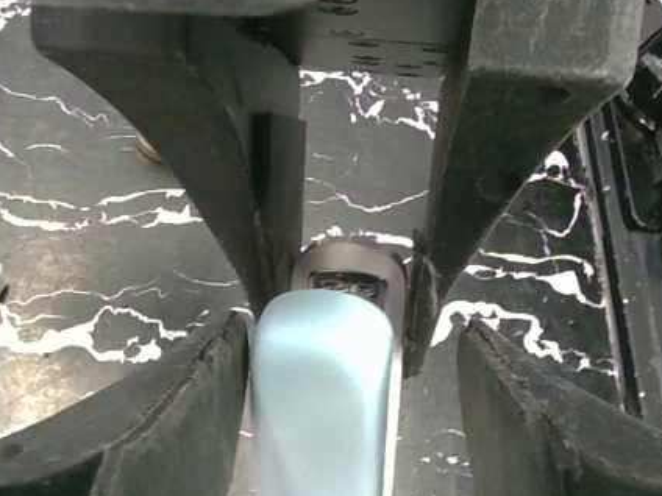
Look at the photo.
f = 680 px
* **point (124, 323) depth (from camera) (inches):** 11.6
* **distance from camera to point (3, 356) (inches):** 10.8
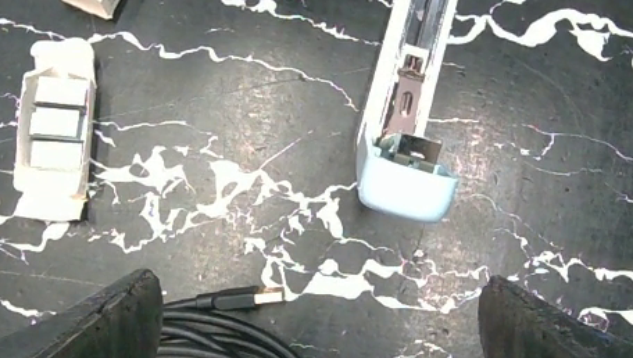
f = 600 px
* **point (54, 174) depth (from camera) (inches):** 10.7
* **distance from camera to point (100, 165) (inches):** 11.2
